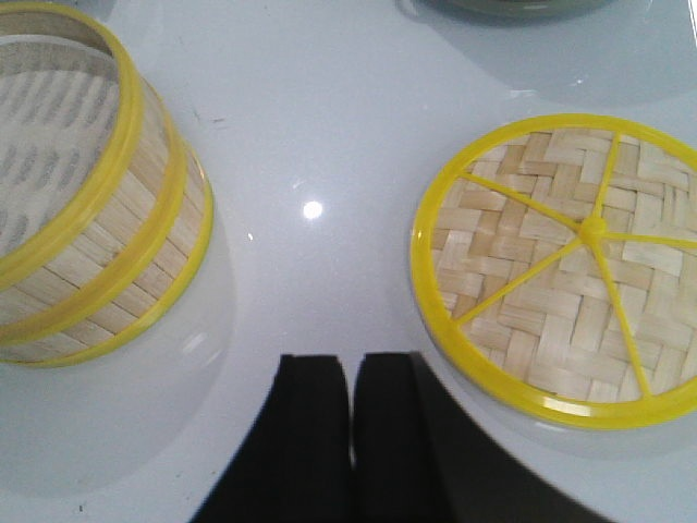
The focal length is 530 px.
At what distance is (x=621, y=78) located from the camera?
43.2 cm

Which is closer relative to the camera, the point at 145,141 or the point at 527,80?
the point at 145,141

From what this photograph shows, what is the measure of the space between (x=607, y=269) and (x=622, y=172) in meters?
0.076

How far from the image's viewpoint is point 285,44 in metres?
0.495

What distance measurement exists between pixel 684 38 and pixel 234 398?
17.72 inches

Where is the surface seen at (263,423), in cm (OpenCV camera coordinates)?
(-1.3, 2.8, 8.8)

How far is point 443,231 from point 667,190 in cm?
14.4

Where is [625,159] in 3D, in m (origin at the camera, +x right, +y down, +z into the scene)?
(0.190, -0.060, 0.366)

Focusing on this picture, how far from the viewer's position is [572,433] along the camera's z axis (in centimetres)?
32.5

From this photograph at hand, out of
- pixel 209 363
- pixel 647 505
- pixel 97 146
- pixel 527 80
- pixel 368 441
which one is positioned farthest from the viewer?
pixel 527 80

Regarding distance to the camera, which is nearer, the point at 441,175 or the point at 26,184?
the point at 26,184

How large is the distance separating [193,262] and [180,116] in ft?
0.505

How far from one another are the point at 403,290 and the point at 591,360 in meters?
0.126

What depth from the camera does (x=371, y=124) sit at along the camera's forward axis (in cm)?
44.4

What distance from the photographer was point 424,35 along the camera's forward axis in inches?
18.81

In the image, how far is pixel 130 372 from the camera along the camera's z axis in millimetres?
378

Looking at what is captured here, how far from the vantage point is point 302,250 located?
1.319 ft

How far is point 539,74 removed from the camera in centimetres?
44.4

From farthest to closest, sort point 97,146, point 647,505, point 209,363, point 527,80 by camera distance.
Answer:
point 527,80
point 209,363
point 97,146
point 647,505

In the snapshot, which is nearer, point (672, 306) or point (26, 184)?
point (672, 306)

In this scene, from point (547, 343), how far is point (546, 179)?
11.3cm

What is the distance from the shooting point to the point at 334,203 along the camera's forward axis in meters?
0.416

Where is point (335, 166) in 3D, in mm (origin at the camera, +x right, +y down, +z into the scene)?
(-7, -67, 431)
